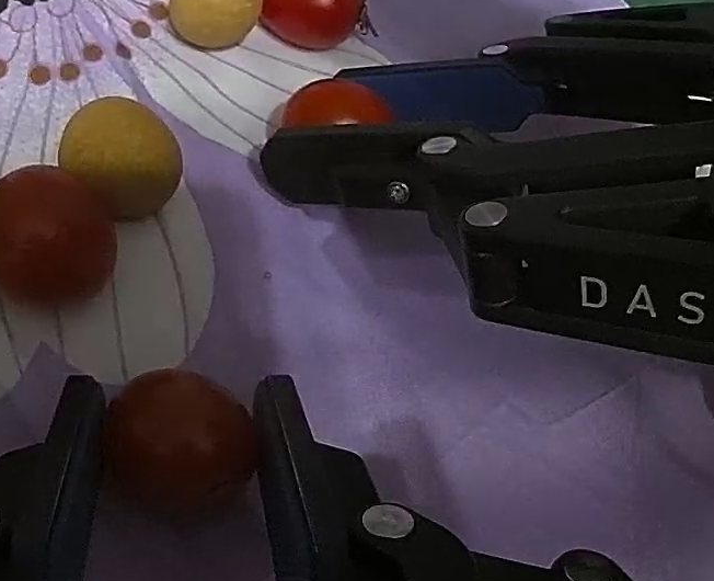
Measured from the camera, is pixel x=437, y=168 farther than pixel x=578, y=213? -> yes
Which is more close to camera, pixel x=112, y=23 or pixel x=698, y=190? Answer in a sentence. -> Between pixel x=112, y=23 and pixel x=698, y=190, the one that comes first in depth is pixel x=698, y=190.
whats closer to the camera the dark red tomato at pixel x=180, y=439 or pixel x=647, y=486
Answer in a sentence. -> In this photo, of the dark red tomato at pixel x=180, y=439 and pixel x=647, y=486, the one closer to the camera is the dark red tomato at pixel x=180, y=439.
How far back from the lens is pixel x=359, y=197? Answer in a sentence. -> Relative to the camera, pixel x=359, y=197 sits at a depth of 0.143m.
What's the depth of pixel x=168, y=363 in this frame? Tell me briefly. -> Pixel x=168, y=363 sits 0.134m from the camera.
